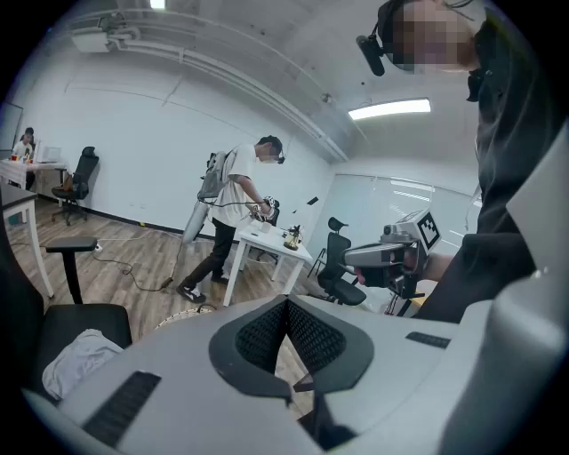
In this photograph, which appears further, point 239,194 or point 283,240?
point 283,240

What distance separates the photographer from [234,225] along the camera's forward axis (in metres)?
1.094

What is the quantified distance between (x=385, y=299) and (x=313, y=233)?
7.027 feet

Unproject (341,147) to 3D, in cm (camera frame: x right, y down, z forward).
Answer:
(140.8, -200.1, 288.3)

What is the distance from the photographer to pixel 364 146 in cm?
256.3

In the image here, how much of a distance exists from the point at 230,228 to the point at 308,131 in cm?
252.4

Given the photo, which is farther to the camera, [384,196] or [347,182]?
[347,182]

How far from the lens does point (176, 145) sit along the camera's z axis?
1638 mm

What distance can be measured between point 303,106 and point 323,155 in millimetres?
1258

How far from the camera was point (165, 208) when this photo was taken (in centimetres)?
184.7

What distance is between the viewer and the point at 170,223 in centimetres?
195.1

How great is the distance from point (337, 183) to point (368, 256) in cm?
328.8

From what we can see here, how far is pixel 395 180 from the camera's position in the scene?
1.953 metres

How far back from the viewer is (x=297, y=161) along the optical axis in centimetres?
276.4

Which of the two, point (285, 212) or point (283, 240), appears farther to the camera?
point (285, 212)

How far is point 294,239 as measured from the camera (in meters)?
1.094

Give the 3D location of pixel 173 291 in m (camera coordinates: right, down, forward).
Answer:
(-1.059, 0.597, 0.996)
